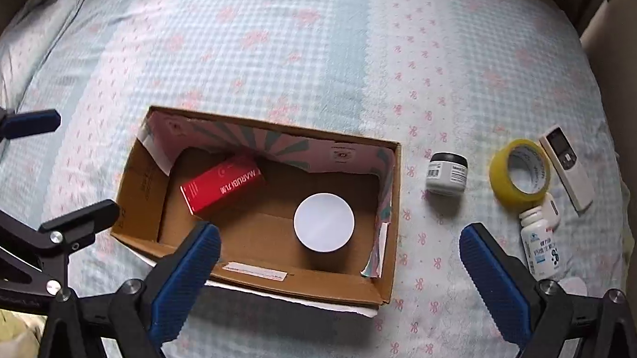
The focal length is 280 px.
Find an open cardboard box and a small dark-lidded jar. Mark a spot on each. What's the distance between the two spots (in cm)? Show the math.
Open cardboard box: at (291, 284), depth ~ 23.8 cm
Small dark-lidded jar: at (447, 173), depth ~ 34.2 cm
Offset in the image plane ~ 20.5 cm
Depth offset = 34.2 - 23.8 = 10.4 cm
Straight-line distance = sqrt(offset in the image plane**2 + depth offset**2) = sqrt(20.5**2 + 10.4**2) = 23.0 cm
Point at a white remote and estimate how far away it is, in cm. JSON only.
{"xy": [566, 165], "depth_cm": 37.3}
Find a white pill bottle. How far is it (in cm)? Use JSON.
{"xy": [540, 243], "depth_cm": 31.3}
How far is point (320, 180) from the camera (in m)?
0.365
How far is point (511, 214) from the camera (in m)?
0.358
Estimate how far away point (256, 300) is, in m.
0.299
